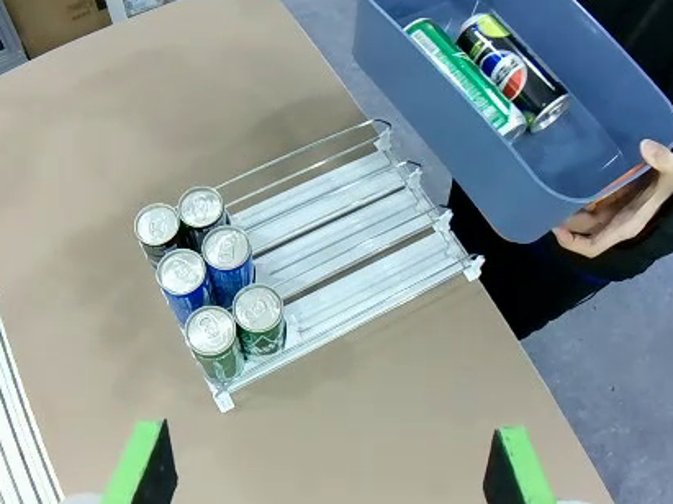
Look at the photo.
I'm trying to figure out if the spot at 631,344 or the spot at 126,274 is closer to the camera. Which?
The spot at 126,274.
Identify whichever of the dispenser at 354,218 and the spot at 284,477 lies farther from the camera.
The dispenser at 354,218.
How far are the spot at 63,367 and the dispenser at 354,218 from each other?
~43.0 centimetres.
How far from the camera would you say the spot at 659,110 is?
~46.5 centimetres.
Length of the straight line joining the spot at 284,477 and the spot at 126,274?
~33.0 centimetres.
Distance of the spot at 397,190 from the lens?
~81.5 centimetres.
